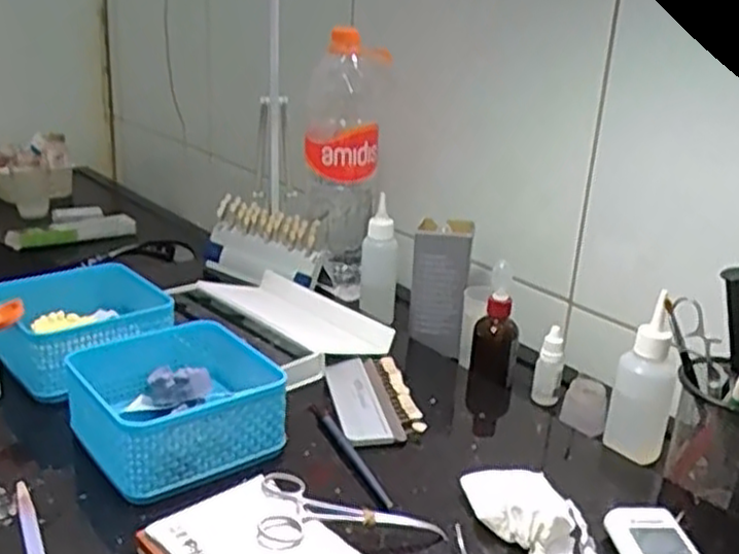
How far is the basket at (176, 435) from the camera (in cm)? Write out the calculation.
Opposite edges: (72, 433), (286, 374)
Actual span ≈ 17.1 cm
Apparent span = √((286 - 72)² + (433 - 374)²) = 222 px
Focal length ≈ 770 px
Depth = focal length · actual span / apparent span = 770 · 17.1 / 222 = 59.3 cm
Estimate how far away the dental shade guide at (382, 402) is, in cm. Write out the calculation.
Opposite edges: (357, 357), (390, 444)
Actual span ≈ 8.1 cm
Apparent span = √((390 - 357)² + (444 - 357)²) = 93 px
Depth = focal length · actual span / apparent span = 770 · 8.1 / 93 = 67.1 cm
